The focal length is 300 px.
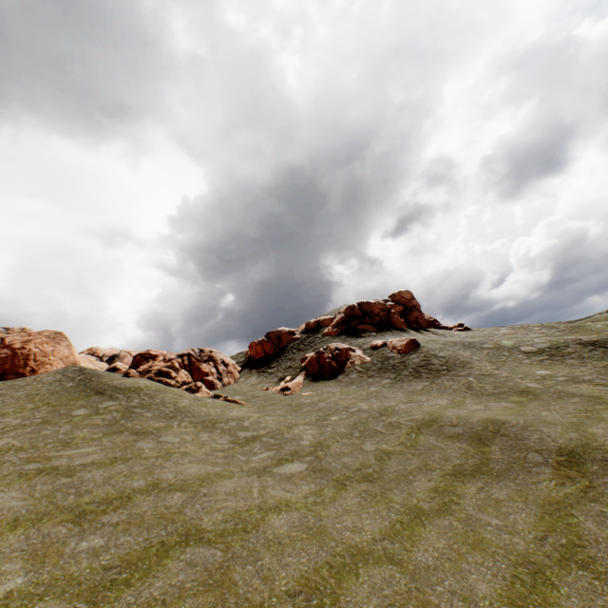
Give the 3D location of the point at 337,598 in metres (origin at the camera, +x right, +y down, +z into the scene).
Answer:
(0.75, 6.57, 6.79)

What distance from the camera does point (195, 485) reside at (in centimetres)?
1130

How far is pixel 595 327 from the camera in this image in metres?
37.3

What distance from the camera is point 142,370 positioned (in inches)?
1121

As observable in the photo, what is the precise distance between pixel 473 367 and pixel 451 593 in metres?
21.3

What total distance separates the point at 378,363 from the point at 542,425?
52.7 feet

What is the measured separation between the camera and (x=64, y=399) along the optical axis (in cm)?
2009

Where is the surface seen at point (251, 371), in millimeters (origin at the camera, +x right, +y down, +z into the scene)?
(-6840, 8812, 39438)

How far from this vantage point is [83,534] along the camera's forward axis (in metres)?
8.51

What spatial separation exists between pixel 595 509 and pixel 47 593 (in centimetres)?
1449

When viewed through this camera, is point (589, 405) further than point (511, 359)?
No

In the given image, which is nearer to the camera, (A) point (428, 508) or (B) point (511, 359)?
(A) point (428, 508)

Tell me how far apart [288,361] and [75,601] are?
106ft

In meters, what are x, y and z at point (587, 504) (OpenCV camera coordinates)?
(8.67, 6.14, 9.30)

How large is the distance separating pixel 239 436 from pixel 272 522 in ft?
27.0

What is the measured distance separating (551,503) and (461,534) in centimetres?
341

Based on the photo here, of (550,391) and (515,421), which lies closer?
(515,421)

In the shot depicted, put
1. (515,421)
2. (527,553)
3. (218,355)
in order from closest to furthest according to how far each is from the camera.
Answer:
(527,553)
(515,421)
(218,355)

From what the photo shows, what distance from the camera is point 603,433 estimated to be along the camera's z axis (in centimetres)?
1227

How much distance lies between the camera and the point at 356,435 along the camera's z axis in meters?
16.6

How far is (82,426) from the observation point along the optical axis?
53.7 feet

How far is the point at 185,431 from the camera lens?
17.0 meters

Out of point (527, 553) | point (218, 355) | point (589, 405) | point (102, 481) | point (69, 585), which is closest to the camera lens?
point (69, 585)
